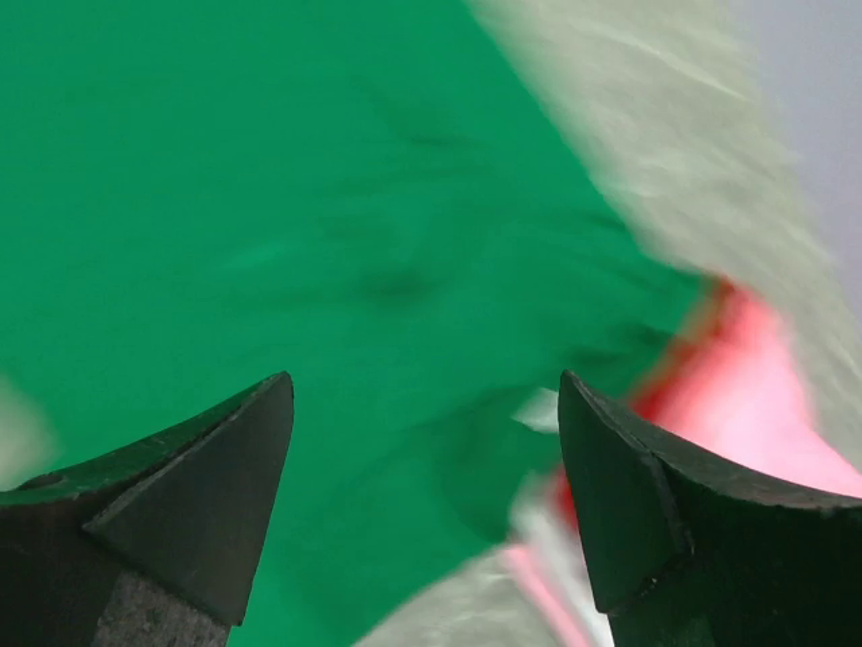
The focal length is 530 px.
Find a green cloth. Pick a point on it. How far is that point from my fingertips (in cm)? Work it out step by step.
Where the fingertips would meet: at (422, 386), depth ≈ 14.9 cm
Green cloth: at (327, 192), depth ≈ 31.8 cm
Ahead = object depth - fingertip depth = 31.8 - 14.9 = 16.9 cm
Right of the fingertips ≈ -6.3 cm
Down from the fingertips ≈ -9.5 cm
Total distance = sqrt(ahead^2 + right^2 + down^2) = sqrt(16.9^2 + (-6.3)^2 + (-9.5)^2) = 20.4 cm
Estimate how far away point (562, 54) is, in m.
0.356
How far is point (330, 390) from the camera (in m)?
0.329
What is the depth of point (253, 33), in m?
0.301
